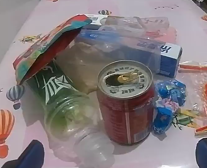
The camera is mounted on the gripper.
The green-labelled plastic bottle located at x=64, y=106 is how far from the camera? Roughly is fine.
206mm.

Range to the red snack pouch located at x=48, y=47? Roughly is fine.
222mm.

Give the 3D distance separating the red snack pouch located at x=48, y=47 and the green-labelled plastic bottle located at x=64, y=106. Roughly is fine.
74mm.

How far is the blue-white box located at x=150, y=50 beyond the spot at x=205, y=124 as seen from the camera? Roughly is fine.
56mm.

How far is the spot at x=24, y=43 from me, looking through this camera? Roughly is fine.
437mm.

